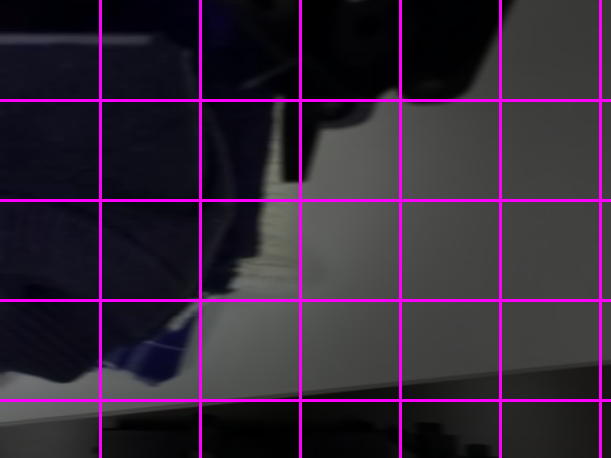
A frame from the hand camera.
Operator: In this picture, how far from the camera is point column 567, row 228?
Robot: 16.3 inches
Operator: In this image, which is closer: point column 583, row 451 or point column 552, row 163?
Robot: point column 552, row 163
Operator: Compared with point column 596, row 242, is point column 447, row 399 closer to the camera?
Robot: no
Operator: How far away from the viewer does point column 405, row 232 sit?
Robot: 15.7 inches
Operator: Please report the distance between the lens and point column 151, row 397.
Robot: 13.4 inches
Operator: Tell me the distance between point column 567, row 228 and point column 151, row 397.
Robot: 12.1 inches
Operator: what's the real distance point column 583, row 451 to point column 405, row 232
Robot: 42.9 inches
